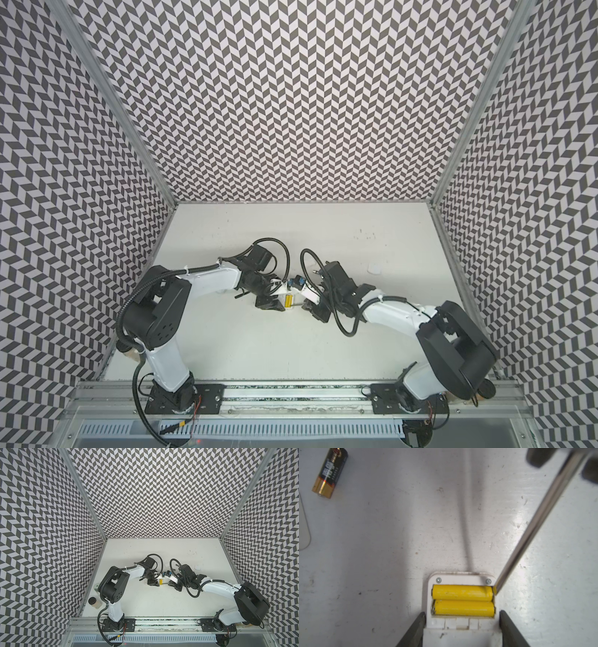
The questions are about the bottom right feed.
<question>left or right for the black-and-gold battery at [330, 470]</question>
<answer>left</answer>
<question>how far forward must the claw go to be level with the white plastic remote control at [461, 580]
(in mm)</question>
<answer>about 8mm</answer>
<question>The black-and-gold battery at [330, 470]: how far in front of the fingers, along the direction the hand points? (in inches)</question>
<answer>about 2.3in</answer>
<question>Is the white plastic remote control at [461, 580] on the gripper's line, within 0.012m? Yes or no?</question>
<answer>no</answer>
